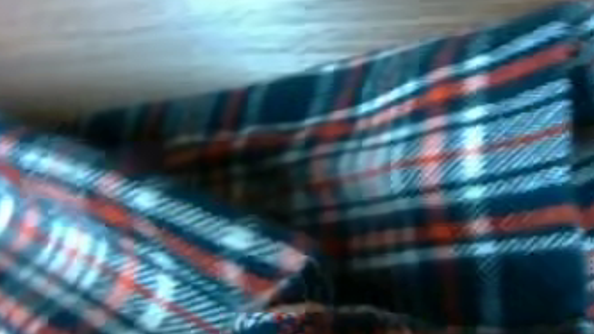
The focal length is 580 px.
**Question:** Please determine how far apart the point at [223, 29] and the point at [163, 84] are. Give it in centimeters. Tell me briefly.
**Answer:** About 4.2 centimetres, straight-line.

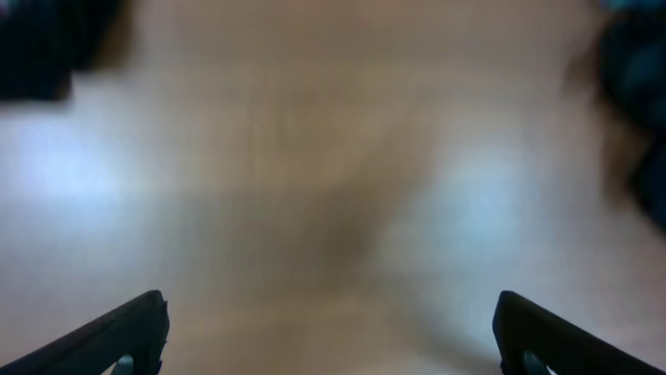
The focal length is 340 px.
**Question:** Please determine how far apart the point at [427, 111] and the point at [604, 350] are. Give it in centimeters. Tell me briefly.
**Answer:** About 39.6 centimetres, straight-line.

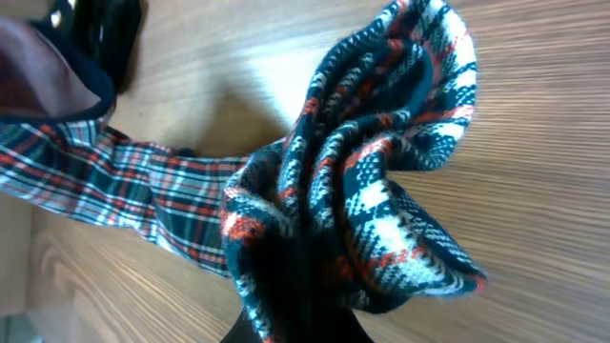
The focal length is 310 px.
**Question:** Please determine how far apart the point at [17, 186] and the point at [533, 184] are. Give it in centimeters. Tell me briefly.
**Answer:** About 35.2 centimetres, straight-line.

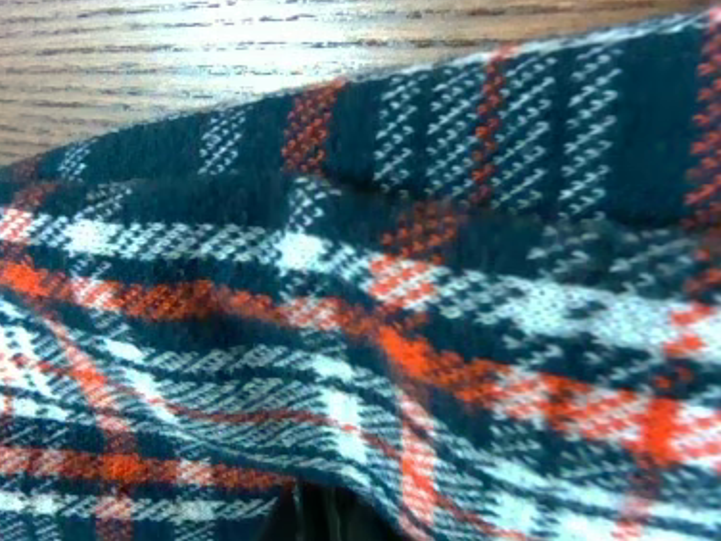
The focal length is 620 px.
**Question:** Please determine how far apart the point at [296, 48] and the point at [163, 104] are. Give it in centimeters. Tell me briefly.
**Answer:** About 2.7 centimetres, straight-line.

